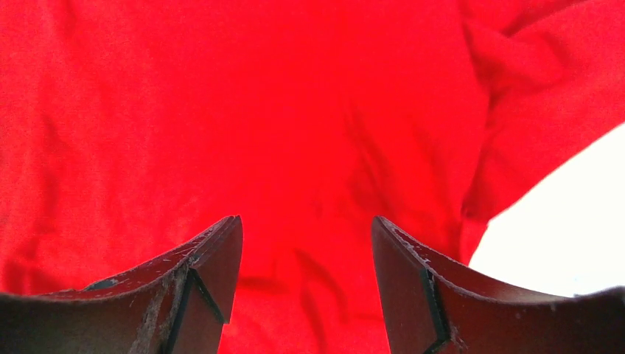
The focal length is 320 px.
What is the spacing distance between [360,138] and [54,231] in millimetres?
243

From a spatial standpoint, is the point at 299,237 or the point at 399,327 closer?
the point at 399,327

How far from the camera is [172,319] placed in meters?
0.07

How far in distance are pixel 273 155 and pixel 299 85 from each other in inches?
1.81

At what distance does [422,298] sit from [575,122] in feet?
0.50

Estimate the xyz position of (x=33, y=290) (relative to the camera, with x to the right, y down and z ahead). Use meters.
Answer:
(-0.225, 0.090, 0.254)

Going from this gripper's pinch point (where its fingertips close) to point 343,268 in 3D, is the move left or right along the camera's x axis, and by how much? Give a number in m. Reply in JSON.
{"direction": "right", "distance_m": 0.024}

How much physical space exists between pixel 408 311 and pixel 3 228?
1.041ft

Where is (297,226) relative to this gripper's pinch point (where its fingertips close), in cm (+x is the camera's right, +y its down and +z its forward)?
(-0.6, 0.9, 5.5)

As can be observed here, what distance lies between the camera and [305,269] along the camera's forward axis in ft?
0.67

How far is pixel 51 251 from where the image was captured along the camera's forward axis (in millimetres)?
246

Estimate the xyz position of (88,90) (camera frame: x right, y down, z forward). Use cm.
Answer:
(-16.1, -6.4, 22.6)

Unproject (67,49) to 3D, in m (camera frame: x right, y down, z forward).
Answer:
(-0.176, -0.093, 0.225)

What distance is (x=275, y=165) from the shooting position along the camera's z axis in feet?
0.67

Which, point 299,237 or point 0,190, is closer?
point 299,237

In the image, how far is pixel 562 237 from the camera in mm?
182

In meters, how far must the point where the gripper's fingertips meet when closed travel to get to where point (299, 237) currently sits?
0.06

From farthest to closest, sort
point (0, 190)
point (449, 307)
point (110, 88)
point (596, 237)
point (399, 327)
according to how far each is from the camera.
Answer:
point (0, 190) → point (110, 88) → point (596, 237) → point (399, 327) → point (449, 307)

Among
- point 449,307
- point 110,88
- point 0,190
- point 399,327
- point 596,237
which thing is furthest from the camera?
point 0,190

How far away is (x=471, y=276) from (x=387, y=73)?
0.427 ft

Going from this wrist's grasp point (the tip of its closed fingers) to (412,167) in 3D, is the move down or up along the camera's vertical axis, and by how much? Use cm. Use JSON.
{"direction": "up", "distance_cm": 2.8}

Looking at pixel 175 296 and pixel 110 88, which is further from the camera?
pixel 110 88

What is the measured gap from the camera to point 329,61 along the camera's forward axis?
0.19 meters

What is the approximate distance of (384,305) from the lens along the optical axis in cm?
12.4

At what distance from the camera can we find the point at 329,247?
20.2cm

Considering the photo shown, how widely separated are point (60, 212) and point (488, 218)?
0.30 meters

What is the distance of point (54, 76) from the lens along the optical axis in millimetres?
230
